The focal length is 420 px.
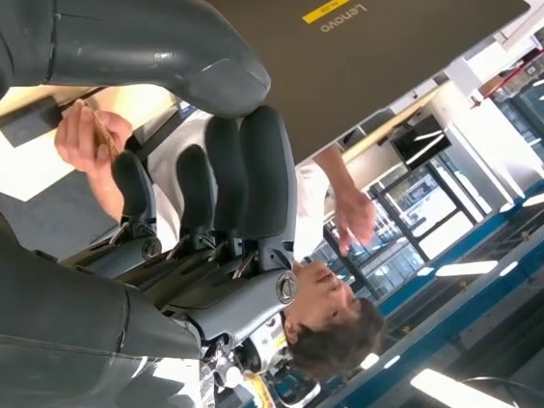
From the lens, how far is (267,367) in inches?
78.66

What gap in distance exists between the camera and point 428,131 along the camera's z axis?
3132mm

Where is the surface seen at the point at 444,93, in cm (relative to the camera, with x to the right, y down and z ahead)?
(122.3, -78.8, 298.9)

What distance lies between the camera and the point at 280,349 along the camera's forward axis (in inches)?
78.35

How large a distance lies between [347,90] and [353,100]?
0.046ft

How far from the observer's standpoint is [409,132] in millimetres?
3159

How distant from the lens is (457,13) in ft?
1.501

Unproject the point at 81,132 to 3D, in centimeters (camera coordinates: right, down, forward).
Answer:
(-22.0, -8.2, 47.3)

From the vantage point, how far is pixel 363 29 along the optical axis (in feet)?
1.498

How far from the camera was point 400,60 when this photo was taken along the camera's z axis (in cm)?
43.7

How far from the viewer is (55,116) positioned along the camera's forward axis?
19.17 inches

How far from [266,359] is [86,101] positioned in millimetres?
1706

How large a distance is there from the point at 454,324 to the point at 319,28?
4180mm

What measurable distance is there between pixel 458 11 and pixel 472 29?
0.029 meters

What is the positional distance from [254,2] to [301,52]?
3.73 inches

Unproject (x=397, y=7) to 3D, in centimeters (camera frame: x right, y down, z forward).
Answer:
(14.0, -21.9, 46.6)

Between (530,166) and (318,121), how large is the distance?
6.542 m

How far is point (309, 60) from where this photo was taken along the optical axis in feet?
1.457
